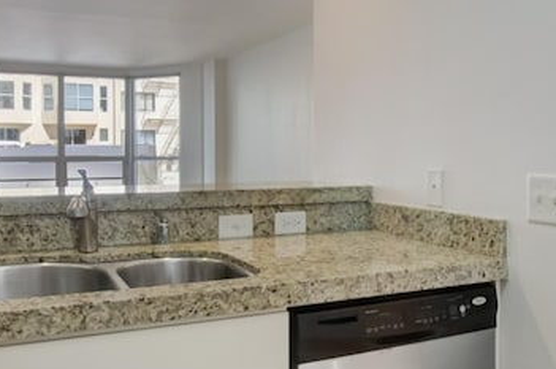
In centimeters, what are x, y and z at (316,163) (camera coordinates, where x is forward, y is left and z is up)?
(232, -16, 9)

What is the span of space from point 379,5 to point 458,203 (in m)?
0.77

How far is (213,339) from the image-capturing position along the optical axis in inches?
42.9

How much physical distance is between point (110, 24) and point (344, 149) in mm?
3676

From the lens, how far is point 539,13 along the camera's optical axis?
4.39 feet

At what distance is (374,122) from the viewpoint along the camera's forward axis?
193 centimetres

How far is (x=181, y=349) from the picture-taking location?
1.06 m

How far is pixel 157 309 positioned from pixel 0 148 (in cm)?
724

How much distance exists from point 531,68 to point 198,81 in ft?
20.6

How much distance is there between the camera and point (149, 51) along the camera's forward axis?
6.35 m

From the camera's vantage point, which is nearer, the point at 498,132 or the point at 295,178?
the point at 498,132

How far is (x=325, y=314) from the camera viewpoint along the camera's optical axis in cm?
121

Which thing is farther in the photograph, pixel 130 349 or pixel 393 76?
pixel 393 76

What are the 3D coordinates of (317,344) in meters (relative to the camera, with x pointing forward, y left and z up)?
(1.20, -0.09, -0.36)

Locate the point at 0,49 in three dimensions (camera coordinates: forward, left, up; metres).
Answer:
(6.16, 3.37, 1.64)

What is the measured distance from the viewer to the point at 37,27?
505 cm

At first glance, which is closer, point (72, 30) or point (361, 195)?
point (361, 195)

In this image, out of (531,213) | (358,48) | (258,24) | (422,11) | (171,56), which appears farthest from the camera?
(171,56)

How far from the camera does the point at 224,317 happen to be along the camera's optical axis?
110 cm

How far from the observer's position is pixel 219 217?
1.73 meters

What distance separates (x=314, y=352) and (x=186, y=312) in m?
0.32

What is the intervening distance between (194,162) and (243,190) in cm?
583

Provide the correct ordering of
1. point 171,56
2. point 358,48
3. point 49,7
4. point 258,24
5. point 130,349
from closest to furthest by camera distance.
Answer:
point 130,349, point 358,48, point 49,7, point 258,24, point 171,56
